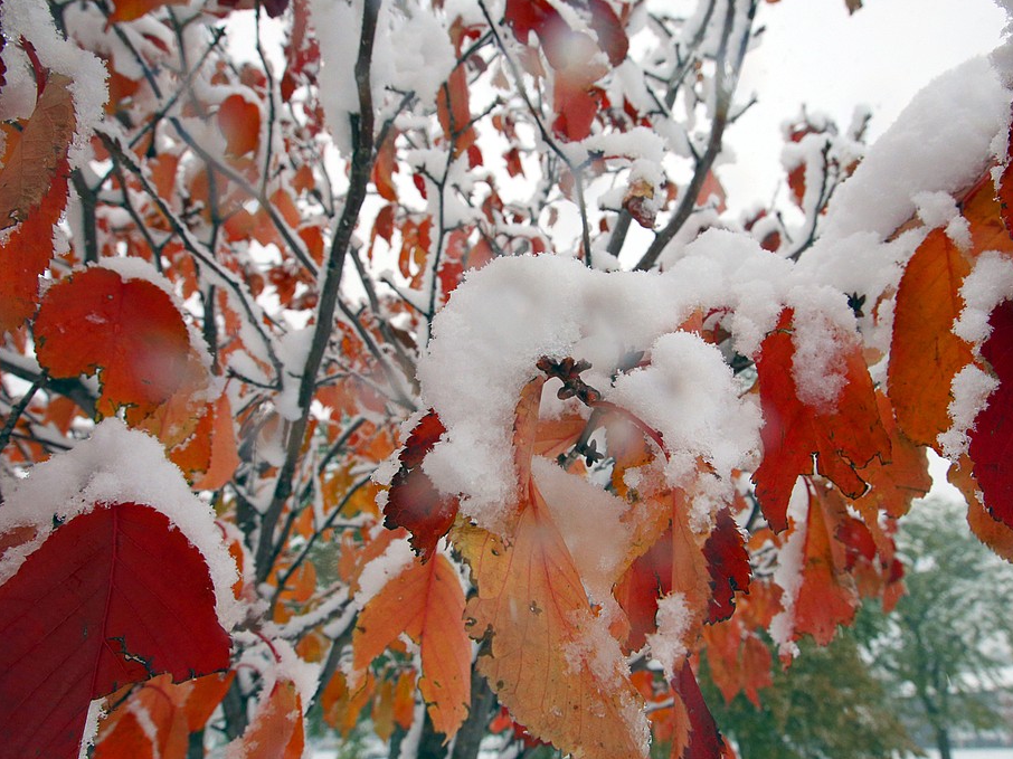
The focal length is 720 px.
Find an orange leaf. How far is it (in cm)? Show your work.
Location: (928, 339)
Edge pixels: (919, 443), (938, 228)
Size in pixels = √((938 − 919)² + (443 − 228)²) = 216 px
True size ≈ 5.5 cm
Depth = focal length × true size / size in pixels = 720 × 5.5 / 216 = 18.3 cm
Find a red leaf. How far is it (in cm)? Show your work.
Location: (114, 337)
Edge pixels: (45, 299), (185, 375)
Size in pixels = √((185 − 45)² + (375 − 299)²) = 159 px
True size ≈ 6.5 cm
Depth = focal length × true size / size in pixels = 720 × 6.5 / 159 = 29.4 cm
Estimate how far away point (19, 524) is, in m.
0.183
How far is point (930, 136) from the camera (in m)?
0.195
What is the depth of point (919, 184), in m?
0.196
